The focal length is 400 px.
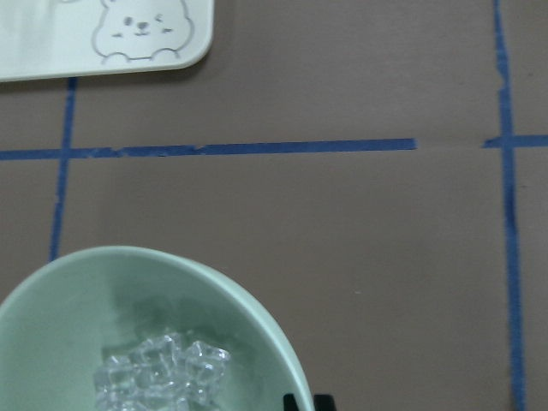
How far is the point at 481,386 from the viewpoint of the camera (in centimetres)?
30.4

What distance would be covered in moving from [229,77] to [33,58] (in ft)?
0.681

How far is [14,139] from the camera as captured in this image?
0.394 m

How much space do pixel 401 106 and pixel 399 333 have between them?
0.191 m

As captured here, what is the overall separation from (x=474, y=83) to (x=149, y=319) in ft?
1.038

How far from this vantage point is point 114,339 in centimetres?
20.1

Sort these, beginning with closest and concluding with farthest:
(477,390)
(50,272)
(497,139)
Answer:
1. (50,272)
2. (477,390)
3. (497,139)

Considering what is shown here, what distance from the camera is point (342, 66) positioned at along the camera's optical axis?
358mm

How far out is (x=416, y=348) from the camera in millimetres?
314

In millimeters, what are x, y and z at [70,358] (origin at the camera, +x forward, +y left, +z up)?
(196, 102, -77)

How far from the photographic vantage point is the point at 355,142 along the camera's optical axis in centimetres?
34.6

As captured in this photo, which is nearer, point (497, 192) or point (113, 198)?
point (497, 192)

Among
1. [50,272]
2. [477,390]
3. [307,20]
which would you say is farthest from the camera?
[307,20]

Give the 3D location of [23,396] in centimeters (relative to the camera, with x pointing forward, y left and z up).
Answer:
(18.8, 12.0, -9.2)

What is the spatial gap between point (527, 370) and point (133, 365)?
0.940ft

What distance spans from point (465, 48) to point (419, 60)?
39 millimetres

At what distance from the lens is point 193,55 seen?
0.373 m

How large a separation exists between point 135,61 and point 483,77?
1.044 ft

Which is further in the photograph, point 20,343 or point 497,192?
point 497,192

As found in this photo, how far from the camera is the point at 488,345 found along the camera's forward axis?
0.307 meters

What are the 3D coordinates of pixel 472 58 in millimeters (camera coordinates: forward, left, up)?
(342, -170, 126)

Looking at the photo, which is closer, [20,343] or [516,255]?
[20,343]

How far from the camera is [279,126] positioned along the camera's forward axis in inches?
14.10
